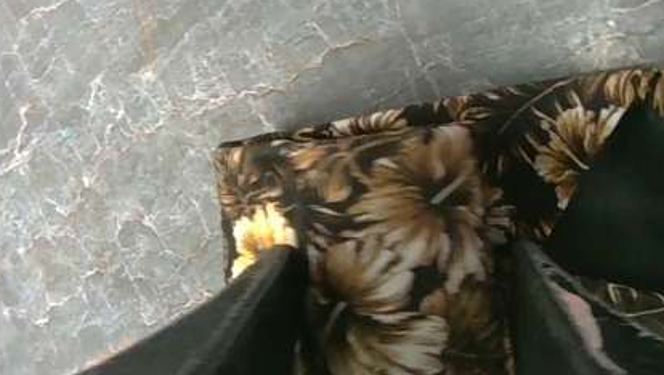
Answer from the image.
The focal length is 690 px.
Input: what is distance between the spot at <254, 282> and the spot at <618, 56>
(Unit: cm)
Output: 8.5 cm
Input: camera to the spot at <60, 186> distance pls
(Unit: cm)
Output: 26.9 cm
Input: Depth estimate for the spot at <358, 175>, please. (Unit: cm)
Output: 12.7 cm
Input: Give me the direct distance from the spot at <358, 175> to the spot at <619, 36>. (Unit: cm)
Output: 6.1 cm
